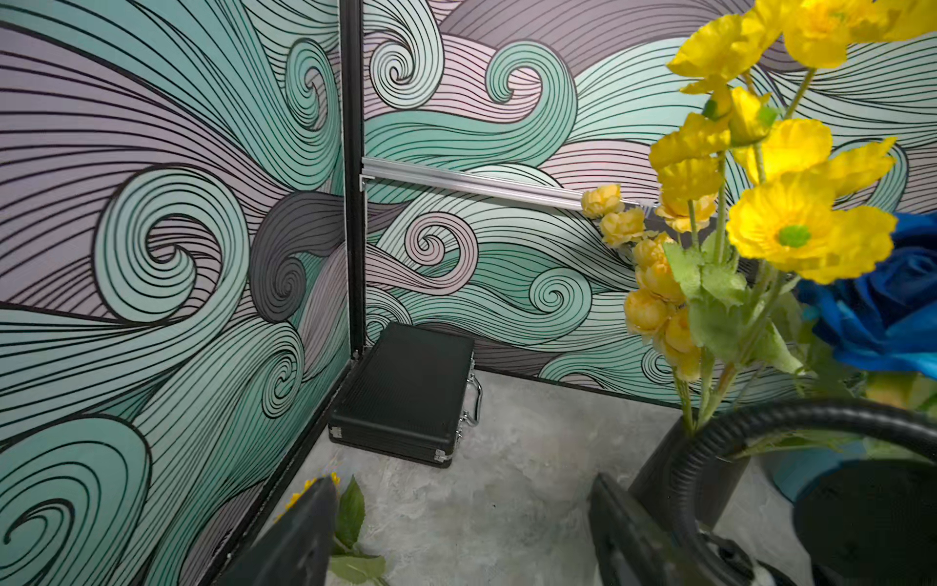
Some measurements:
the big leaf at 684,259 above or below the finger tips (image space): above
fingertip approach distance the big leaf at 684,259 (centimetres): 20
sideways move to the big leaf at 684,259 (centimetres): 19 to the right
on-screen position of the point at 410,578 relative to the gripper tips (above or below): below
